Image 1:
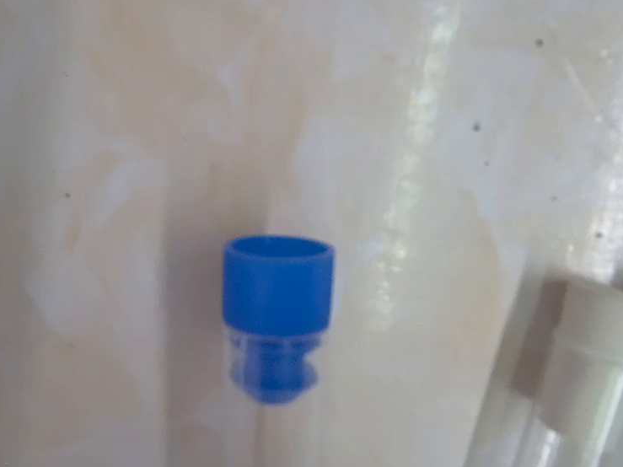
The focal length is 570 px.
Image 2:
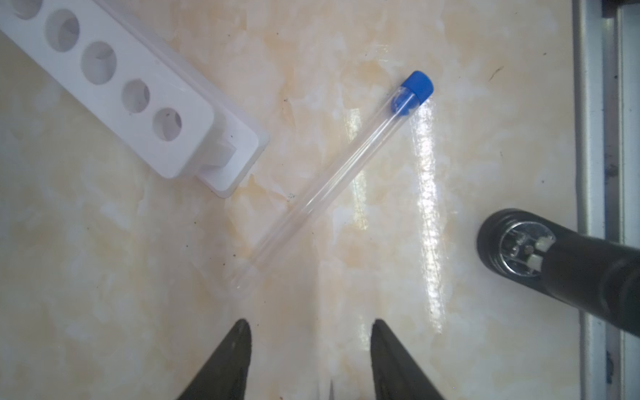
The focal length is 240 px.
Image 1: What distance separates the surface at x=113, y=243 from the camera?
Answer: Around 0.098 m.
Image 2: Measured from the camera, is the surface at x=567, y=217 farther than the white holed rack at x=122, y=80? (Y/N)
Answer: Y
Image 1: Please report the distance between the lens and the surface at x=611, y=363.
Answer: Its depth is about 0.095 m.
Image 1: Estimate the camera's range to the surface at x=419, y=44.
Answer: Maybe 0.096 m.
